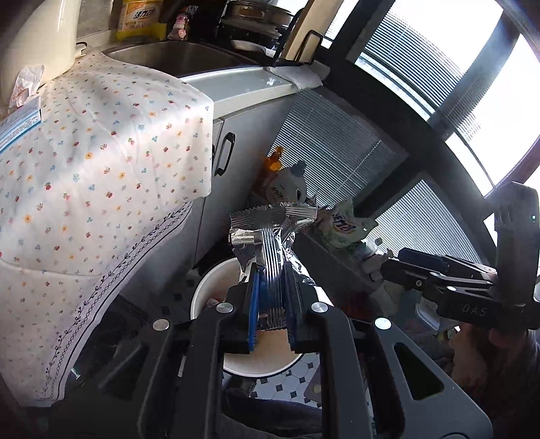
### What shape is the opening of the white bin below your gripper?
Round

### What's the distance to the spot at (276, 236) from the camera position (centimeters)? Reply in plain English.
From the viewpoint of this photo, the spot at (276, 236) is 12.8 cm away.

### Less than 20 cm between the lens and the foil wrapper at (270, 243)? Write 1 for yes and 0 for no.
1

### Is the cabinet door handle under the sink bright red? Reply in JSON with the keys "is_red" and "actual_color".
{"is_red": false, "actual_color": "black"}

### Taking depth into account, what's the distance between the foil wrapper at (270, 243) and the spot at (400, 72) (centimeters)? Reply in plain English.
The vector from the foil wrapper at (270, 243) to the spot at (400, 72) has a length of 69.7 cm.

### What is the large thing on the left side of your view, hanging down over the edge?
A patterned tablecloth

